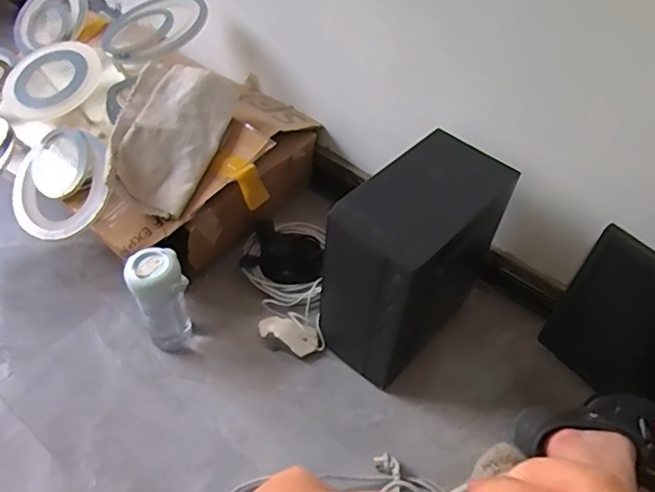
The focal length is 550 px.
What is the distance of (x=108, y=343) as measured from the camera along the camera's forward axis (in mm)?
1016

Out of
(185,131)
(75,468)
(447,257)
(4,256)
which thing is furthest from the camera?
(4,256)

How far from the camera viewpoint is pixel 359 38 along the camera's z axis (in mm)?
1080

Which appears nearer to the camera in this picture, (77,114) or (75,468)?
(75,468)

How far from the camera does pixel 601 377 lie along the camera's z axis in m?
0.95

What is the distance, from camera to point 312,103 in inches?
47.81

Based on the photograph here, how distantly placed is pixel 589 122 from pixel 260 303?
680 millimetres

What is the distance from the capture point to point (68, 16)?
1133 mm

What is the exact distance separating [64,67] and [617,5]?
3.233 ft

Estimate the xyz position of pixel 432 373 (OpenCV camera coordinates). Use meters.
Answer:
(0.203, 0.244, 1.053)

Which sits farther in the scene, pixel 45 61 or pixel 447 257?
pixel 45 61

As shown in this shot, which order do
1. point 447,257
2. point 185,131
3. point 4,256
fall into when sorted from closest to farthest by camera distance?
point 447,257 < point 185,131 < point 4,256

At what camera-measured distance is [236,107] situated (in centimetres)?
105.0

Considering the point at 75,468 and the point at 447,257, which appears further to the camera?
the point at 75,468

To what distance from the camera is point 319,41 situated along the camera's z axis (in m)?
1.19

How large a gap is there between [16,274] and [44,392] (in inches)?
12.03

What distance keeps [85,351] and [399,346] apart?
56.9 cm

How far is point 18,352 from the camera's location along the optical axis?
3.214ft

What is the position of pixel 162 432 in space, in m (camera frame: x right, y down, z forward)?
(-0.280, 0.316, 0.930)

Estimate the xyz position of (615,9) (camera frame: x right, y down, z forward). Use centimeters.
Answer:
(47.1, -38.7, 89.6)

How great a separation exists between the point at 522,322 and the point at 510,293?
0.06m

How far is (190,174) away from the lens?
98.1cm

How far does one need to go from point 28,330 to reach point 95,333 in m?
0.13
